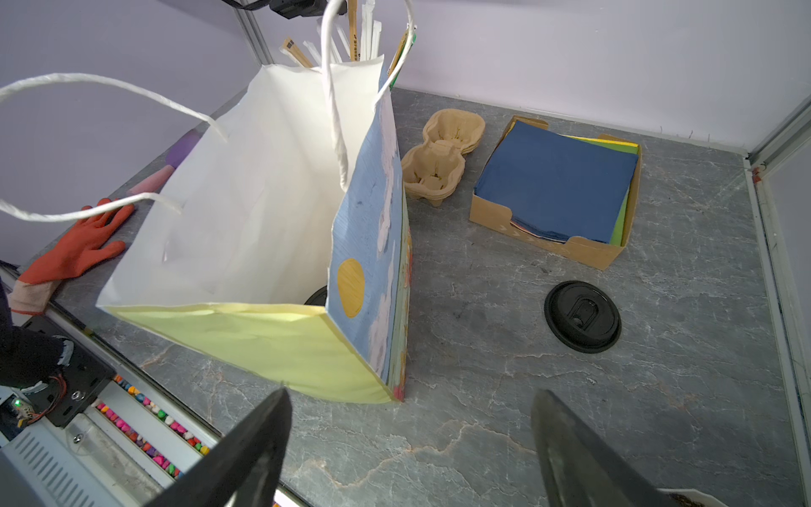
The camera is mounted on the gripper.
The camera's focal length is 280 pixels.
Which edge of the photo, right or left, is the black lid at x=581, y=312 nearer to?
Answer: right
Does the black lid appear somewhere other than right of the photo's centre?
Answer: no
